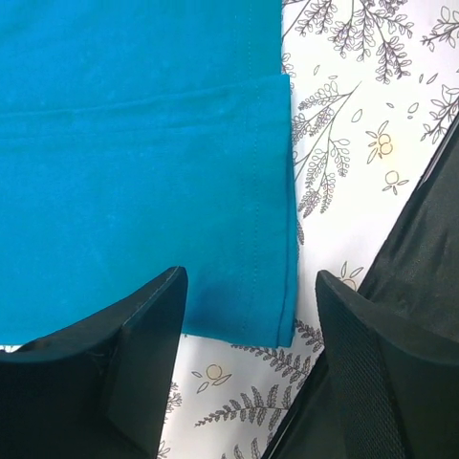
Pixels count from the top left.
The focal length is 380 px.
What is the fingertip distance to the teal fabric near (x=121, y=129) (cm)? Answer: 9.3
